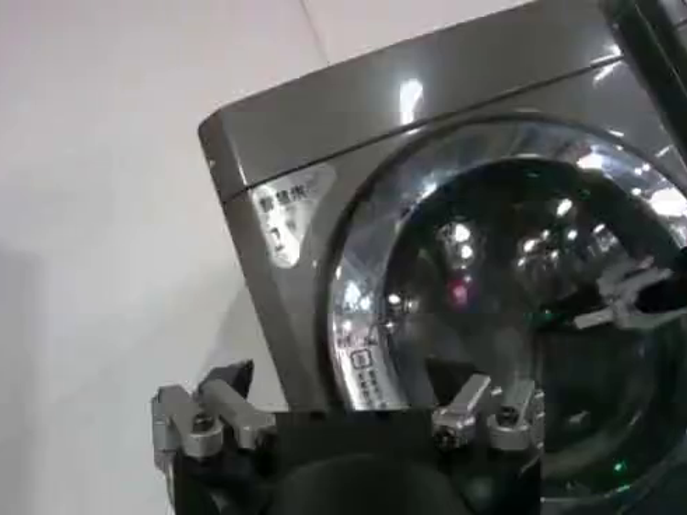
From the camera, how far is the door seen at [518, 265] (centimeters)? Answer in JSON. -> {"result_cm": 68.1}
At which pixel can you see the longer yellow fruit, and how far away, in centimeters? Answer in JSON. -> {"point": null, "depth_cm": null}
What's the straight distance from the surface at [564, 98] over to the surface at [270, 80] (centimeters)? Answer in JSON. -> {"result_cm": 116.6}
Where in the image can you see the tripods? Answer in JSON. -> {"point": null}
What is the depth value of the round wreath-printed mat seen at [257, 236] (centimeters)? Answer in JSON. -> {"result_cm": null}
